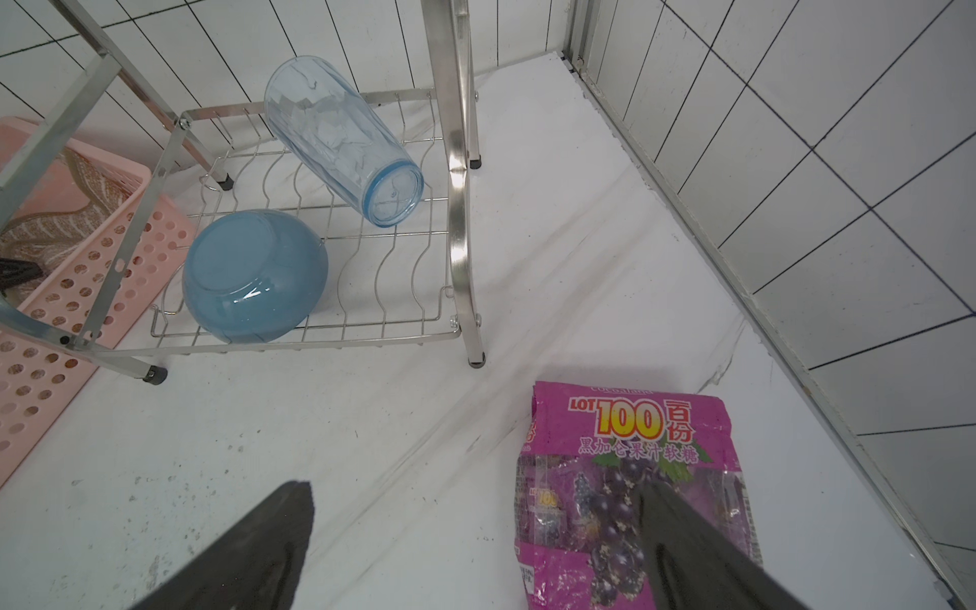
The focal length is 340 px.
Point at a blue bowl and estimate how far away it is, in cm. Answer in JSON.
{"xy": [255, 272], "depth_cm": 25.6}
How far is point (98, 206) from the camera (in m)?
0.41
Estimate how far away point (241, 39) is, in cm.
39.7
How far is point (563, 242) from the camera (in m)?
0.36
